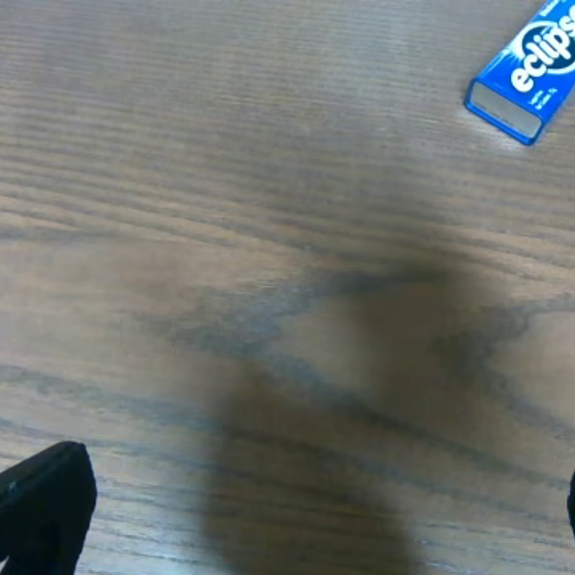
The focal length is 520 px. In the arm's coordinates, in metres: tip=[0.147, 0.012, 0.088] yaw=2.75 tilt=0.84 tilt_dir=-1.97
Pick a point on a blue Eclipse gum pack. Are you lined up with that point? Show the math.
Blue Eclipse gum pack: pixel (518, 93)
Spot straight below the gripper: (324, 484)
Offset right in the picture ≈ 0.084 m
Offset up in the picture ≈ 0.160 m
Picture right, in the arm's axes = (cos(yaw), sin(yaw)) = (cos(2.75), sin(2.75)) = (-0.924, 0.382)
Picture up, in the arm's axes = (-sin(yaw), cos(yaw)) = (-0.382, -0.924)
Move = offset right × picture right + offset up × picture up = 0.084 × (-0.924, 0.382) + 0.160 × (-0.382, -0.924) = (-0.139, -0.116) m
Target = tip + move = (0.147, 0.012) + (-0.139, -0.116) = (0.008, -0.104) m
Distance to move = √((-0.139)² + (-0.116)²) = 0.181 m
Lined up (within 0.02 m)? 0.181 ≥ 0.02, so no
